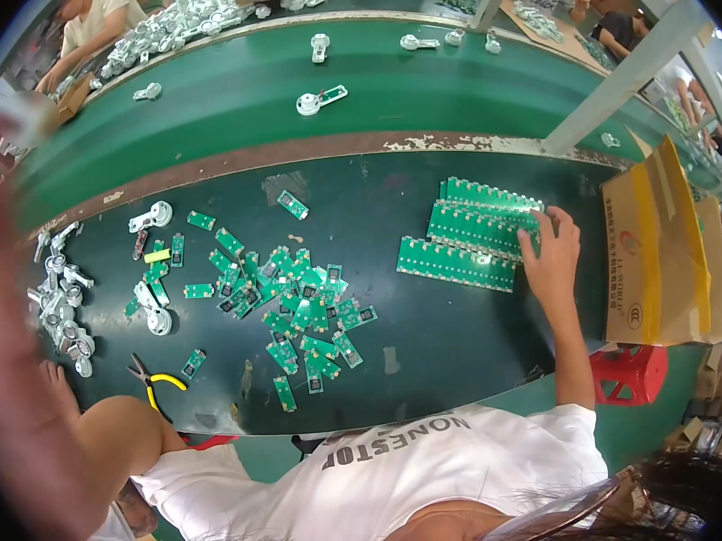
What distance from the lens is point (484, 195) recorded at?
0.39m

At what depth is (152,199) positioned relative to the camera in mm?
371

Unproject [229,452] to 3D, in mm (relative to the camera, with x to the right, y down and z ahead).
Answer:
(-161, 224, 261)

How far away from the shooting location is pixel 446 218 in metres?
0.37

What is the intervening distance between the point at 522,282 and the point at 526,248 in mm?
72

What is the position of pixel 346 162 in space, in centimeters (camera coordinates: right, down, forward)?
(-2.2, -16.2, 39.7)

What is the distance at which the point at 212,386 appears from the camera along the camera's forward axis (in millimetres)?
338

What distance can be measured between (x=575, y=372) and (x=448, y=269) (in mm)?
251

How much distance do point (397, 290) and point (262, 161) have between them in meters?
0.28

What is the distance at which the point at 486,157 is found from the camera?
0.41m

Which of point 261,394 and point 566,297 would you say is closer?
point 566,297

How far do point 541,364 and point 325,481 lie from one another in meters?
0.37

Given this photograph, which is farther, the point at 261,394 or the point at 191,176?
the point at 191,176

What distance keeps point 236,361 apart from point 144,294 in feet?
0.62

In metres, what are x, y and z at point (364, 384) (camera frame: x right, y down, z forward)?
(0.004, 0.154, 0.353)

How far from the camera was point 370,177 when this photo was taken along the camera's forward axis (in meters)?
0.40

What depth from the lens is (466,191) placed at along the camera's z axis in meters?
0.39

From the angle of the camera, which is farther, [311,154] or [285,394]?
[311,154]

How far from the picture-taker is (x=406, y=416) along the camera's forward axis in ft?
1.14

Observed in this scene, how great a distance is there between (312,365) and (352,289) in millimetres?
114

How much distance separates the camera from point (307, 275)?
364mm

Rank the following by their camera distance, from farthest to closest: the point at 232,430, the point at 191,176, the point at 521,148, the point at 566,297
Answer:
the point at 521,148 > the point at 191,176 > the point at 232,430 > the point at 566,297

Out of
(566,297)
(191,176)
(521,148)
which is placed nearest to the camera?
(566,297)
